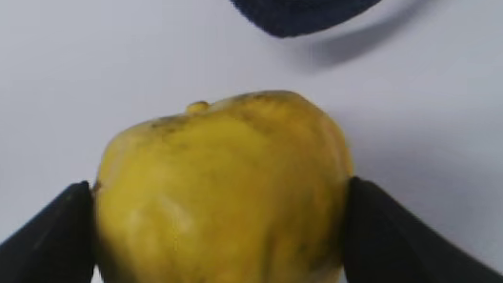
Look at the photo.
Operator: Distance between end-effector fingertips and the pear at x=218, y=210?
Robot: 30mm
